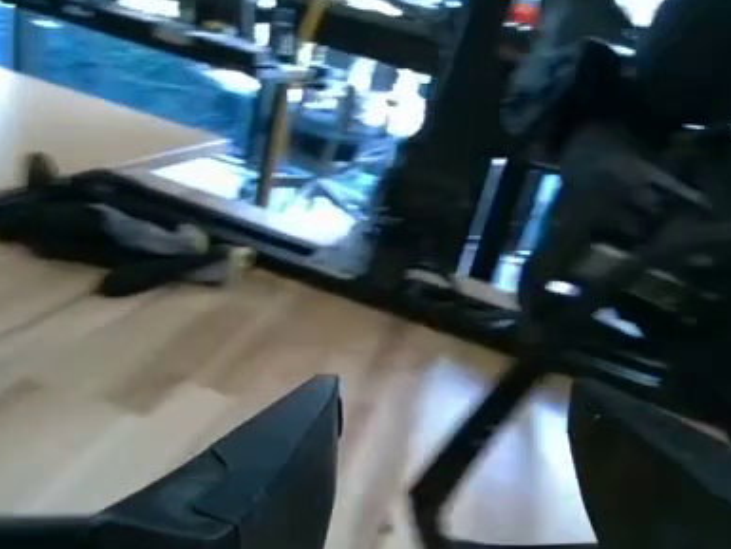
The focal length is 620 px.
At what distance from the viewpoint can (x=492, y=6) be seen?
0.504 metres

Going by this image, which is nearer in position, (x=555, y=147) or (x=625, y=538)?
(x=625, y=538)

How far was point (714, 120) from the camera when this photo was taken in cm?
23.9

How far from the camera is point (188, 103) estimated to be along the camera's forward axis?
3.380 metres

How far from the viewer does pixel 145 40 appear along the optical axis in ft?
6.556

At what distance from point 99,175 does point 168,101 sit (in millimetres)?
2857

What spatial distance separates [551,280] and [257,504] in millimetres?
133

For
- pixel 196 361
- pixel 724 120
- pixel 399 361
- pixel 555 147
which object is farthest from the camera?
pixel 399 361

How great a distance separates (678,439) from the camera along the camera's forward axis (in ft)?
0.247

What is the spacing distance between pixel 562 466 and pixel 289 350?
0.242 m

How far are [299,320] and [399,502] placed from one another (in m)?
0.234

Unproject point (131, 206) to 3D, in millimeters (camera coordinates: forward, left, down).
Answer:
(696, 260, -76)

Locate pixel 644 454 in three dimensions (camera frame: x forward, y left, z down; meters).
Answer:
(0.075, -0.035, 0.023)

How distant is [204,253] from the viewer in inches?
24.24

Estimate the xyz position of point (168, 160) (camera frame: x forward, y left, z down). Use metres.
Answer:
(1.012, 0.319, -0.184)

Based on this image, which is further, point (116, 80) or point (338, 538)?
point (116, 80)

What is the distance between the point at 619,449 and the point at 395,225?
1.771 ft

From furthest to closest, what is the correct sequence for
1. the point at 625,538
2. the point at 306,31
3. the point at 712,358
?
the point at 306,31 > the point at 712,358 > the point at 625,538

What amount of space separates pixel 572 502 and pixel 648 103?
29.7 cm

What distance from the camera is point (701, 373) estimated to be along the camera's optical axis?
190 millimetres

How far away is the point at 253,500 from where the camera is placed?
63 mm

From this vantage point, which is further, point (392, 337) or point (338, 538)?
point (392, 337)

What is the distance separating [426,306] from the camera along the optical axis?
63.7 centimetres
